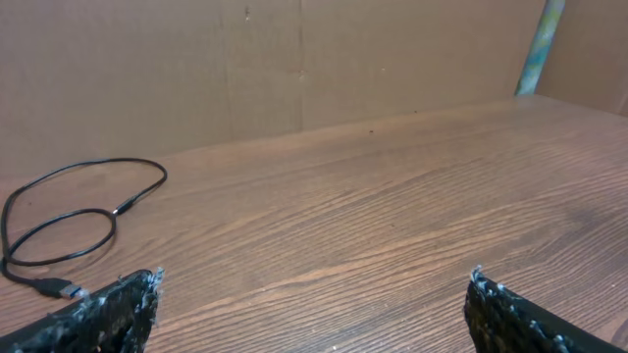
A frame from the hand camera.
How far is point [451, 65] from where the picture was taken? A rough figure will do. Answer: 77cm.
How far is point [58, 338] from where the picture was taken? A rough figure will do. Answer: 6cm.
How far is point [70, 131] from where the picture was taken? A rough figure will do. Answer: 50cm.
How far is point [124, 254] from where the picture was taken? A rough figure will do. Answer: 35cm.
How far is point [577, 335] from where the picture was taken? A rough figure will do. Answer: 6cm.
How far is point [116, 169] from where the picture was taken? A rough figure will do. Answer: 52cm.
